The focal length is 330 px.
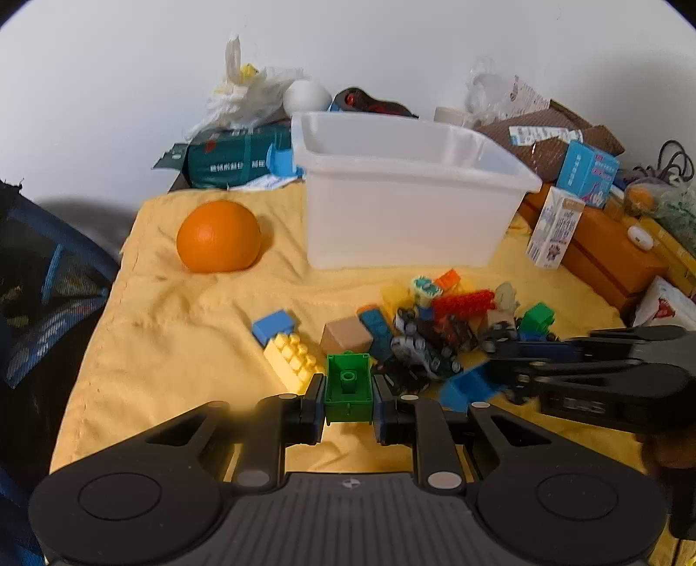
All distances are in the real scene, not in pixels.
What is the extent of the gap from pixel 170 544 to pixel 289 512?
0.023 m

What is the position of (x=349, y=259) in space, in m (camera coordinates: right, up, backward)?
(0.003, 0.054, -0.354)

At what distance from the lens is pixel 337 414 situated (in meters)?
0.127

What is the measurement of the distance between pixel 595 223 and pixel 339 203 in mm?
386

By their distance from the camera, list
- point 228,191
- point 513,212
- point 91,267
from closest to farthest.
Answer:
point 513,212 < point 228,191 < point 91,267

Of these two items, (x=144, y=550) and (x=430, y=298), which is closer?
(x=144, y=550)

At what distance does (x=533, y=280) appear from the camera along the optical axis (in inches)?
15.15

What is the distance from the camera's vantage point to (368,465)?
0.193 meters

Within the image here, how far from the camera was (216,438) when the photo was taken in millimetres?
79

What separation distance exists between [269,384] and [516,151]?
549mm

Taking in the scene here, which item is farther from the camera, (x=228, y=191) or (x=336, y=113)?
(x=228, y=191)

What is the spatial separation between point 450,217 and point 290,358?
0.735ft

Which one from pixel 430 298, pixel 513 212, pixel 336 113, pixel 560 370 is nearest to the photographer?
pixel 560 370

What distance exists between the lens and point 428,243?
353mm

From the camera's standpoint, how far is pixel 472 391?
19.8 centimetres

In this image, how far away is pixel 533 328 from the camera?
0.882 feet

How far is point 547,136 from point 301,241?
1.658 feet

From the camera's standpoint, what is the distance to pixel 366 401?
12.5cm

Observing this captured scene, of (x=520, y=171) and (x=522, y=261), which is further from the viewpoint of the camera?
(x=522, y=261)

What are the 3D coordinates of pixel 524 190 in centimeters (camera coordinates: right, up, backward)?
(18.9, 12.7, -29.4)

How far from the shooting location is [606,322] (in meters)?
0.312

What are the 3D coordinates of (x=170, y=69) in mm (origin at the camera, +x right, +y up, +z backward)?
(-374, 505, -467)

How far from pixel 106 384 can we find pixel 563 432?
0.382m
